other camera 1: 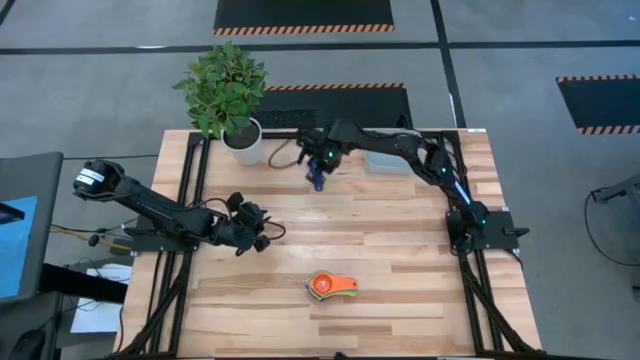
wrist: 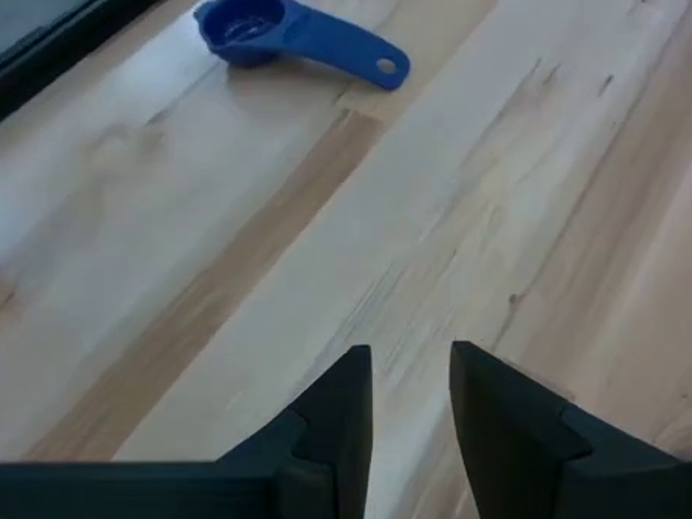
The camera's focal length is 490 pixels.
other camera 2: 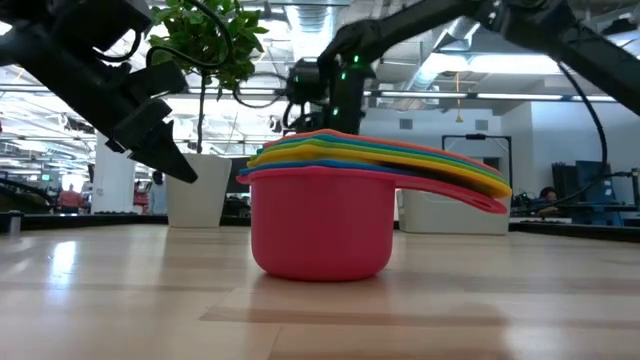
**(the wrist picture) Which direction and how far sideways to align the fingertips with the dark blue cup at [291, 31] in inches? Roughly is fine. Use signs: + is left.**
2

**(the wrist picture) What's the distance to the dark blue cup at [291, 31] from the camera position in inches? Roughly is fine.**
11

